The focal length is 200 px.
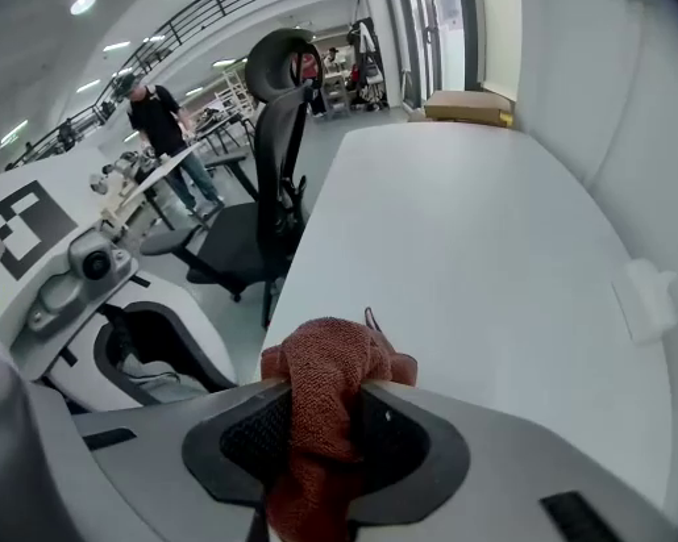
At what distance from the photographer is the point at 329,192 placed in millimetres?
363

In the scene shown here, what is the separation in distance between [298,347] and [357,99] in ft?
14.861

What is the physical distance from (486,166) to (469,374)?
1.335 ft

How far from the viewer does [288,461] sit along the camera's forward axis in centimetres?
7.6

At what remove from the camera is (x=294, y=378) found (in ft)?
0.283

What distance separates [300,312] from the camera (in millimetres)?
224

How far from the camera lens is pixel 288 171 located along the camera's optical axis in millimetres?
770

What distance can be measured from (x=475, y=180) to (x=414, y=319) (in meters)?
0.301

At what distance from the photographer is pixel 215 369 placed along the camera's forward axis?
0.320 ft

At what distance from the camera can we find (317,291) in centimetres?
23.7

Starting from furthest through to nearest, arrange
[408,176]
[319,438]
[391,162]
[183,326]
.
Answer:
[391,162] > [408,176] > [183,326] > [319,438]

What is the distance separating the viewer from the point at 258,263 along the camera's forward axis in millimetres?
724

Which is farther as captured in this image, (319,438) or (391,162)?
(391,162)

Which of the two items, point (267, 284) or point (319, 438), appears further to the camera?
point (267, 284)

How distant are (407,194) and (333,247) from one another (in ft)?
0.533

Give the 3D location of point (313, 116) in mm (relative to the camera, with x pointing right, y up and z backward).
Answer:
(-457, 3059, -3372)

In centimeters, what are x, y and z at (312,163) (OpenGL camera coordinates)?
(-30.2, 128.2, -220.8)

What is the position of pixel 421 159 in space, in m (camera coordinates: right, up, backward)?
(0.177, 0.238, -0.381)

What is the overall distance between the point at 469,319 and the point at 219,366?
0.729ft

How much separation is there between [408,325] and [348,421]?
0.130 meters

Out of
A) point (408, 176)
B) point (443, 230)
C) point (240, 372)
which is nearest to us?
point (443, 230)

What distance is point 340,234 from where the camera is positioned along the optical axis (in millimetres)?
288
